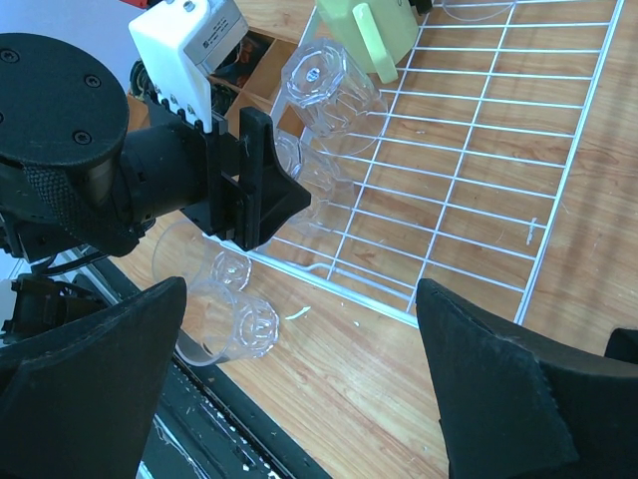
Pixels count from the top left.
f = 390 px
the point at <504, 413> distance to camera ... 3.2 inches.
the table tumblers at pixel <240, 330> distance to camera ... 16.4 inches.
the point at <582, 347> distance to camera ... 12.0 inches.
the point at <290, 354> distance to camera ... 16.8 inches.
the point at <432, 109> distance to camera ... 16.8 inches.
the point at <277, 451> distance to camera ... 16.2 inches.
